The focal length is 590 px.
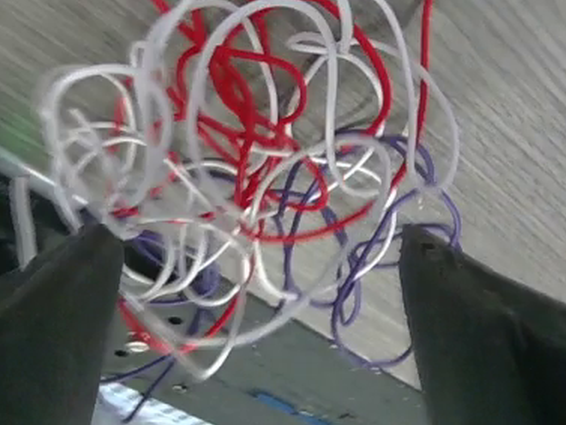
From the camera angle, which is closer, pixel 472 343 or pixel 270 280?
pixel 472 343

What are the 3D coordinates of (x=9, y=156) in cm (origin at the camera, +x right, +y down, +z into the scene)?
(-9.0, -1.8, 19.2)

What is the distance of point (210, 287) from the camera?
240mm

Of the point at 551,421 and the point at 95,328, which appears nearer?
the point at 551,421

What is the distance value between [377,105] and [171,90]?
0.060m

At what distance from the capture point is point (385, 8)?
0.480 feet

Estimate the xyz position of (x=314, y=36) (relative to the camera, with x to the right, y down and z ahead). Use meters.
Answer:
(0.008, -0.047, 0.156)

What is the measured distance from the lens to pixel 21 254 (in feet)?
0.688

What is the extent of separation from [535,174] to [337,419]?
193 mm

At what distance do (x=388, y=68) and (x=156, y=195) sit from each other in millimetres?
87

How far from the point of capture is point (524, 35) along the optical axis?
153 millimetres

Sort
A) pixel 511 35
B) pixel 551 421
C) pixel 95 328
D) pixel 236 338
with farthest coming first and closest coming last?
pixel 236 338 → pixel 511 35 → pixel 95 328 → pixel 551 421

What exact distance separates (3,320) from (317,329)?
0.189 m

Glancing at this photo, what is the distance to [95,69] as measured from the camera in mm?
162

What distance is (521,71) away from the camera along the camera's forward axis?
0.162m

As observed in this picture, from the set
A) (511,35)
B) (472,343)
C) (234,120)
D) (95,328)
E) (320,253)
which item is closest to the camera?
(472,343)

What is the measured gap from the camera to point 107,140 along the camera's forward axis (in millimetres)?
183

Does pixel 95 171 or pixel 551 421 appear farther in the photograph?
pixel 95 171

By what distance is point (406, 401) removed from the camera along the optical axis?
0.312 metres

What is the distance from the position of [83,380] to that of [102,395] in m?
0.206

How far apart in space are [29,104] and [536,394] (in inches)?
6.16

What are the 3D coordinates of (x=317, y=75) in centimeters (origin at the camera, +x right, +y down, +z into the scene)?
(1.0, -3.9, 16.5)

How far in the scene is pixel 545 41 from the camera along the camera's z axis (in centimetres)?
15.5
